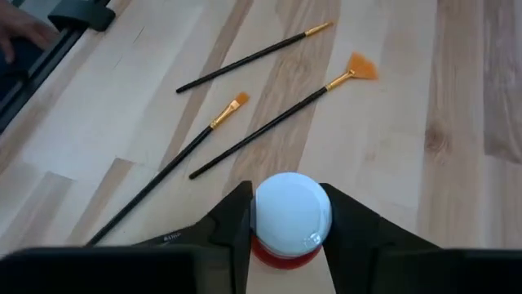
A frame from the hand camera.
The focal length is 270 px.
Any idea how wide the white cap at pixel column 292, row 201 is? 0.024 m
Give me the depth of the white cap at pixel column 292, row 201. 0.086 m
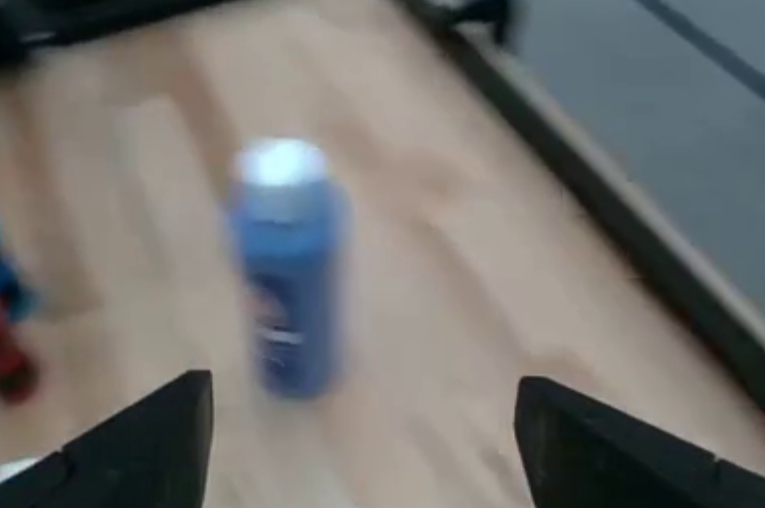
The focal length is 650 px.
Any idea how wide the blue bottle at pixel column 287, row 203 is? 0.042 m
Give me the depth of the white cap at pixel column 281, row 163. 0.251 m
